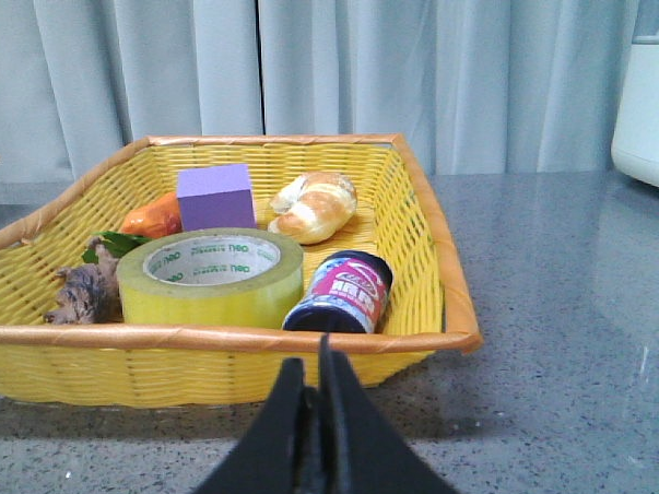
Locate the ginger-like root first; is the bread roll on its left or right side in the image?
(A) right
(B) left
(A) right

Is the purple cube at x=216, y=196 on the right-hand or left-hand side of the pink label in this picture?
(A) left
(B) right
(A) left

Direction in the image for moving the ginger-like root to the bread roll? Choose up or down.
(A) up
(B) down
(A) up

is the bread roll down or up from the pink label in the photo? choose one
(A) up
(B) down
(A) up

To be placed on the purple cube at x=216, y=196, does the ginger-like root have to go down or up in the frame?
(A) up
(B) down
(A) up

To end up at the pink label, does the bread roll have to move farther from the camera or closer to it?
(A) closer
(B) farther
(A) closer

